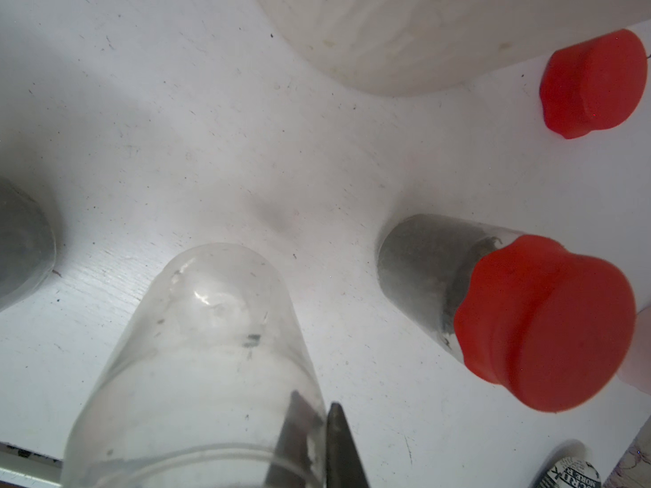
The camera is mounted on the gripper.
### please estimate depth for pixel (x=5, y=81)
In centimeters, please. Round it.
About 16 centimeters.

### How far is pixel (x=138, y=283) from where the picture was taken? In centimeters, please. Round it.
Roughly 19 centimeters from the viewpoint.

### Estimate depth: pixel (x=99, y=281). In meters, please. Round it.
It's about 0.19 meters away.

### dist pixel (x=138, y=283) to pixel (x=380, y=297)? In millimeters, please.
Roughly 178 millimeters in a straight line.

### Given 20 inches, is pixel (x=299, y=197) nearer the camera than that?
yes

